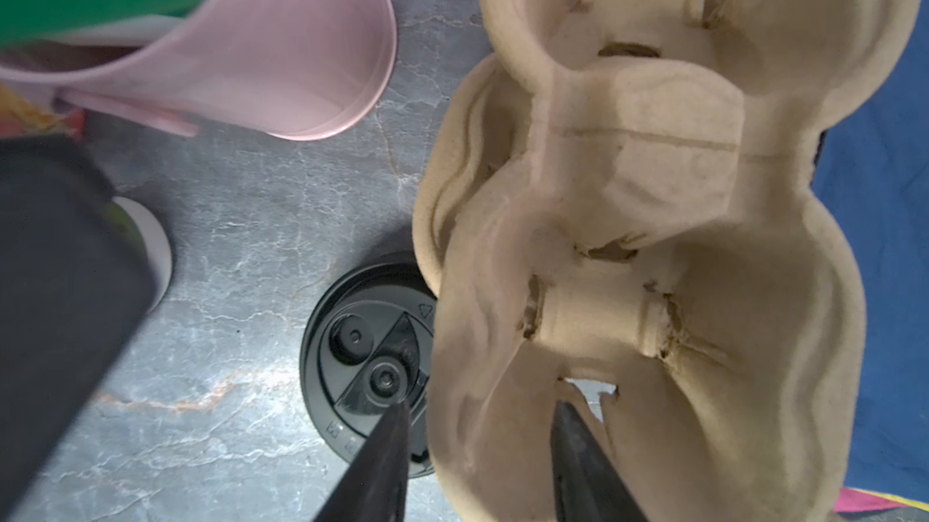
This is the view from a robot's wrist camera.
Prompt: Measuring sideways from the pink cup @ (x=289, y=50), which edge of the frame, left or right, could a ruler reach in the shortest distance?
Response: left

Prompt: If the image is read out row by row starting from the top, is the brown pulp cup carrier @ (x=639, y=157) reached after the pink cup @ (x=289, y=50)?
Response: yes

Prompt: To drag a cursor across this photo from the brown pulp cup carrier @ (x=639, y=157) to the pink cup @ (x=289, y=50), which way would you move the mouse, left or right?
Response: left

